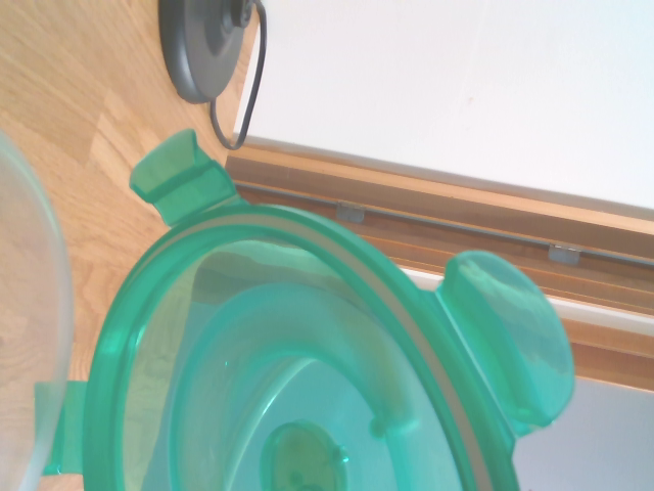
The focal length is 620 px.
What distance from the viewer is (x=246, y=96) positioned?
2.235ft

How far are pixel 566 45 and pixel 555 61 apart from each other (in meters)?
0.02

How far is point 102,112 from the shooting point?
14.51 inches

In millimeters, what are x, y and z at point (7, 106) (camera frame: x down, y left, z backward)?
(-61, 147, -287)

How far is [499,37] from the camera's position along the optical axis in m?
0.63

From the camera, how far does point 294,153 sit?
824 millimetres

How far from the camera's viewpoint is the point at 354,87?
70.7 cm

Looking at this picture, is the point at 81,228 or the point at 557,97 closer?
the point at 81,228

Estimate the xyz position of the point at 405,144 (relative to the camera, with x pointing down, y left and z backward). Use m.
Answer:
(-0.117, -0.094, -0.761)

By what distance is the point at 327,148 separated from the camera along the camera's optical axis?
0.79 metres

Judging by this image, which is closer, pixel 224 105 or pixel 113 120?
pixel 113 120

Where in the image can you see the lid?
(307, 357)

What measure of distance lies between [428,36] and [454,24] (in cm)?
2.8

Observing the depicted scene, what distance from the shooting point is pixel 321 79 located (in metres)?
0.71

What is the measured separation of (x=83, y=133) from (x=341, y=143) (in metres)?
0.46

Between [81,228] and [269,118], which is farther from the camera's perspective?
[269,118]

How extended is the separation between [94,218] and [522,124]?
500 mm

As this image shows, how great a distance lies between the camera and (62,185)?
34.2cm
